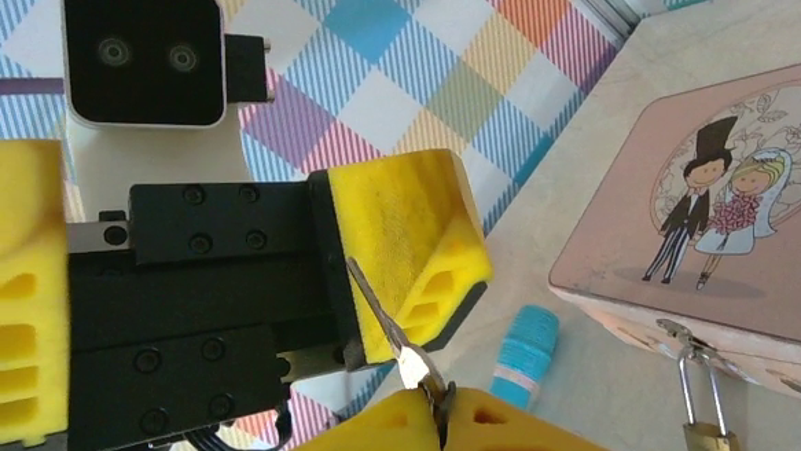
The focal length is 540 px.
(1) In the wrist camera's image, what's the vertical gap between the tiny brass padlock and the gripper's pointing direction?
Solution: 17.0 cm down
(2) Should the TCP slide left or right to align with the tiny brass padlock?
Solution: right
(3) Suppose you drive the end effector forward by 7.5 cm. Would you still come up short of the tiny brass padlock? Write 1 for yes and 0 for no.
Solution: 1
